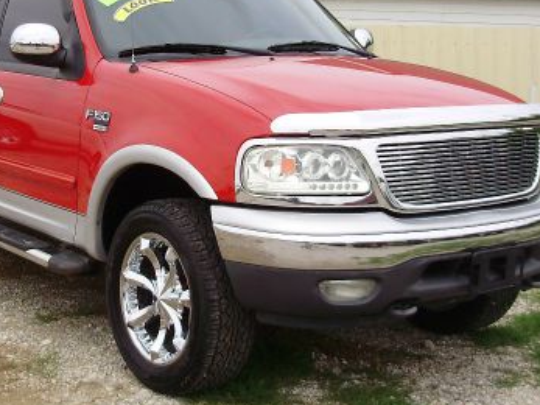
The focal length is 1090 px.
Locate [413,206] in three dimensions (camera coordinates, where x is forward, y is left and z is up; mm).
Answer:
(4500, -580, -14)

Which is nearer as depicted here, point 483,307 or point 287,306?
point 287,306

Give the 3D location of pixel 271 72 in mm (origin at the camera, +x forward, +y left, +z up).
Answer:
(4988, -7, 594)

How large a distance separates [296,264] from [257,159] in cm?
45

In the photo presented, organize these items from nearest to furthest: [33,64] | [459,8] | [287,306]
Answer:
[287,306], [33,64], [459,8]

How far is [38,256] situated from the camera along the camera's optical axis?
215 inches

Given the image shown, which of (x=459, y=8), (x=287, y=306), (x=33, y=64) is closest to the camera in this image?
(x=287, y=306)

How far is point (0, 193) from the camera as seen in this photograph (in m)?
5.92

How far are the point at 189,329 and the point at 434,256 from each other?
3.57 feet

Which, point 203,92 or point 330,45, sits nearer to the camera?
point 203,92

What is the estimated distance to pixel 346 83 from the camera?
192 inches

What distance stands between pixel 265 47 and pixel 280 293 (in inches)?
66.3

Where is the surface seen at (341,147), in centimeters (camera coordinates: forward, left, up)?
(438, -28, 22)

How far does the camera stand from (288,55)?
219 inches

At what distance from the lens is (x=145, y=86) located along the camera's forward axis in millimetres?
4903

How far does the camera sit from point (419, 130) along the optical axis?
4.54 meters

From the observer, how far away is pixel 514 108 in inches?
198

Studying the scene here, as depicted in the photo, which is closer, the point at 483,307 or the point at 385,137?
the point at 385,137

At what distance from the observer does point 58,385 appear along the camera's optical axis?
5.06 m

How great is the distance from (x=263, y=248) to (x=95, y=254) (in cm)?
124

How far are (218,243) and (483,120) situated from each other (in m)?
1.28

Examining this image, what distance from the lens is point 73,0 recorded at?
5518 mm

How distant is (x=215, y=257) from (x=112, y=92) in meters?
1.01
